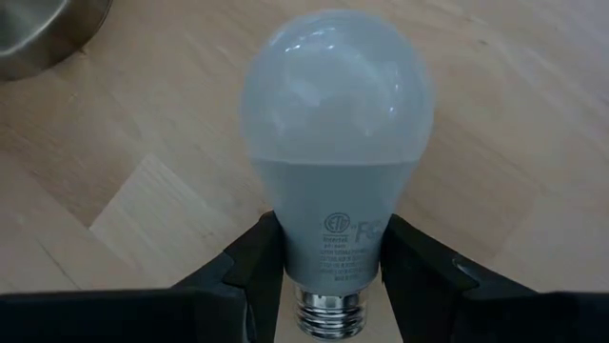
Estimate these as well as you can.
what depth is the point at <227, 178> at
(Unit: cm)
12.6
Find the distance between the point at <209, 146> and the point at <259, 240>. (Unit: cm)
6.1
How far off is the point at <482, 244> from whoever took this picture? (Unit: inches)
4.6
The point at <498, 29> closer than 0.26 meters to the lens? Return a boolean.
True
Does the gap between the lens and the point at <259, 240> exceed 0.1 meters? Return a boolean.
False
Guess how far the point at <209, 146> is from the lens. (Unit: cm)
12.8
